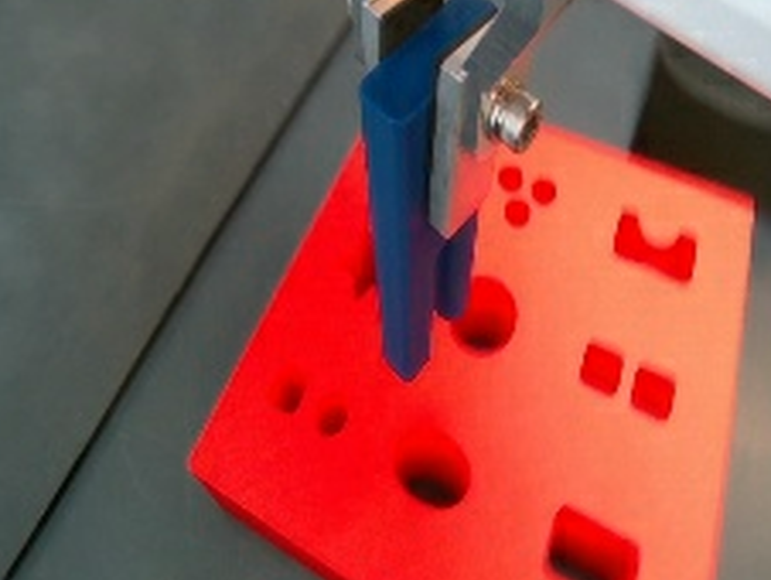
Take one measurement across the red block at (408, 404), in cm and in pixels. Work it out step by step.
Physical span ≈ 23.9 cm
Endpoints: (231, 385), (726, 440)
Span in pixels = sqrt((726 - 231)^2 + (440 - 385)^2) = 498 px
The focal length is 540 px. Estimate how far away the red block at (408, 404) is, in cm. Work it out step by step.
Distance from the camera = focal length * physical span / span in pixels = 540 * 23.9 / 498 = 25.9 cm
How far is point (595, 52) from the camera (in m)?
0.434
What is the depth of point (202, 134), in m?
0.373
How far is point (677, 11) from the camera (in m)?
0.067
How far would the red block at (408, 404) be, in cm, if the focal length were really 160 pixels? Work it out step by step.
Distance from the camera = focal length * physical span / span in pixels = 160 * 23.9 / 498 = 7.7 cm
